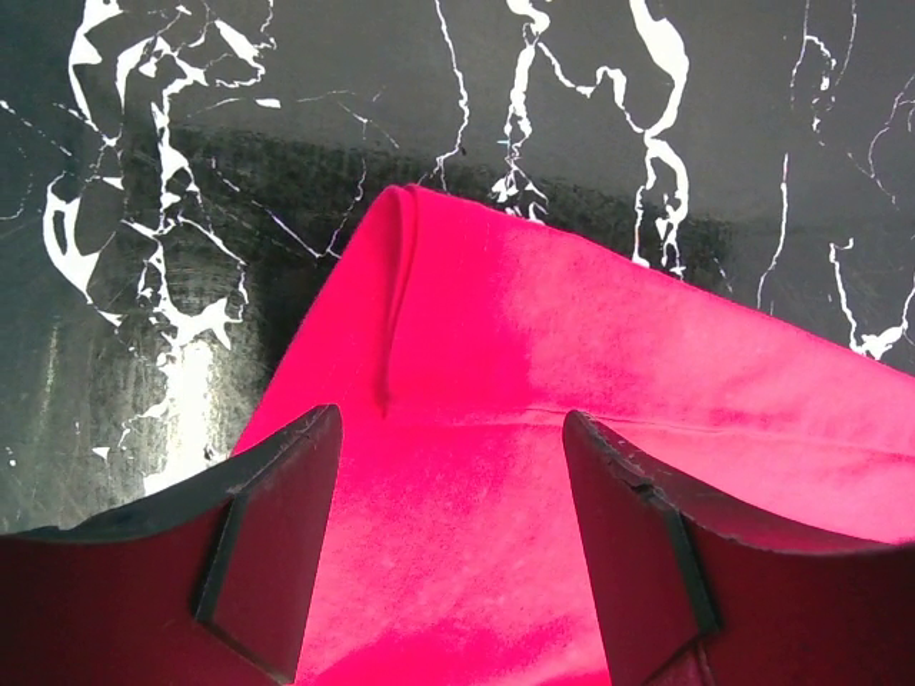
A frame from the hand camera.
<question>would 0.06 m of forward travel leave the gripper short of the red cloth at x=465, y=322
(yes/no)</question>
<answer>No.</answer>
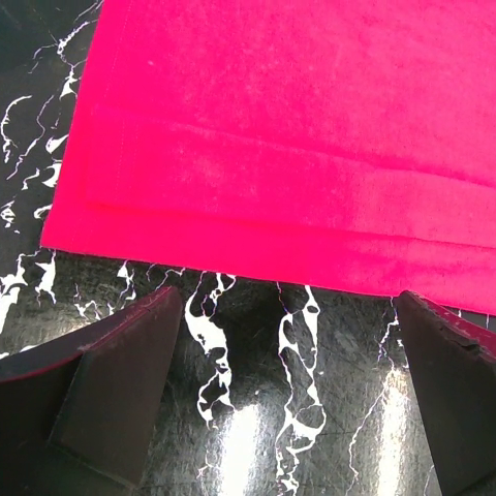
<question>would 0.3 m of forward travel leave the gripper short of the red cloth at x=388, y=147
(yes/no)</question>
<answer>No.</answer>
